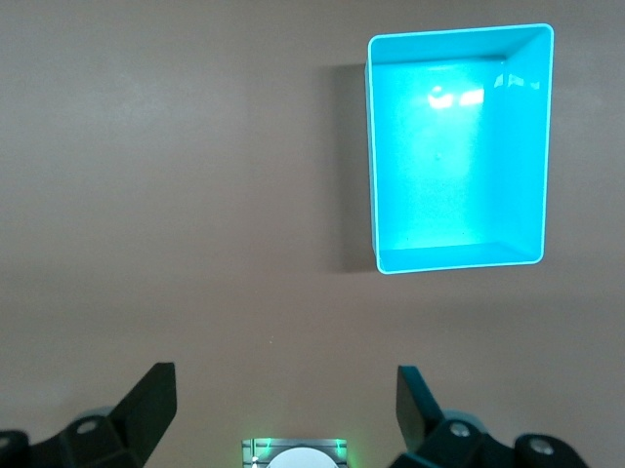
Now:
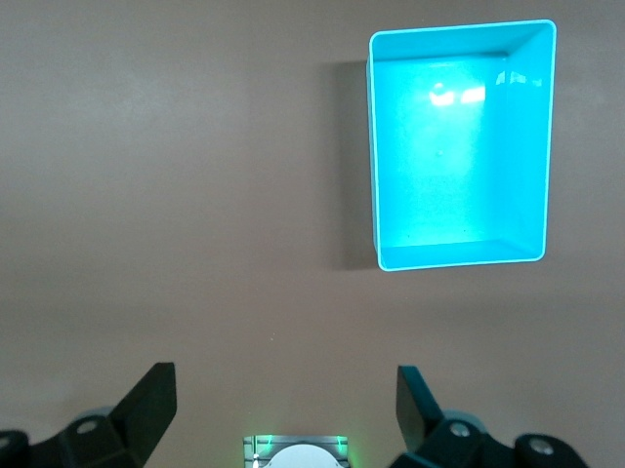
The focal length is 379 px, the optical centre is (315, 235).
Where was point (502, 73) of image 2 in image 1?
[500, 76]
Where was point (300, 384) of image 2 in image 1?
[299, 387]
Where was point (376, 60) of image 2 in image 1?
[375, 64]
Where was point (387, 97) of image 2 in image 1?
[385, 101]
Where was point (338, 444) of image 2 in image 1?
[337, 447]
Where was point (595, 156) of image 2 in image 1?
[593, 159]
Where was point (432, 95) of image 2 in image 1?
[430, 97]
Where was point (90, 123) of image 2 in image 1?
[89, 126]
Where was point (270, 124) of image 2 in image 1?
[269, 127]
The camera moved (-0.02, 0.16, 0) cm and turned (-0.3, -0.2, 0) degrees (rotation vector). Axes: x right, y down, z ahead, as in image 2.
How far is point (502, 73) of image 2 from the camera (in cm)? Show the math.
Same point in image 1: (500, 76)
Lens distortion: small
With the camera's turn undone = (500, 76) rotated by (0.3, 0.2, 0) degrees = (502, 73)
Parallax in x = 502 − 502 = 0 px, too small to triangulate
Depth by eye ≈ 58.4 cm
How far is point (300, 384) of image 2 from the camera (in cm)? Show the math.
Same point in image 1: (299, 387)
Lens distortion: small
With the camera's turn undone = (299, 387) rotated by (0.3, 0.2, 0) degrees = (300, 385)
Parallax in y = 385 − 384 = 1 px, too small to triangulate
Depth by eye ≈ 68.9 cm
